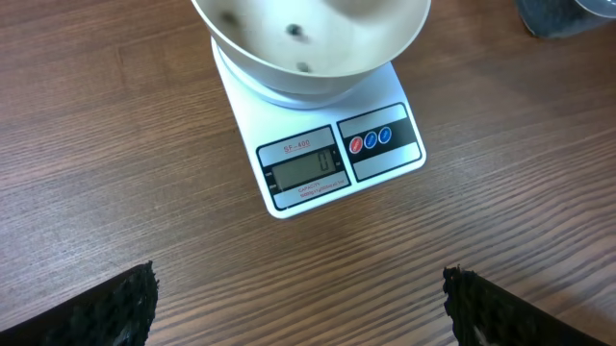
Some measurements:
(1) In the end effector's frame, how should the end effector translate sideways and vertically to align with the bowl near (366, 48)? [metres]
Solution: 0.049 m right and 0.052 m up
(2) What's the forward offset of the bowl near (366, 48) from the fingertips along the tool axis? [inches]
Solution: about 8.4 in
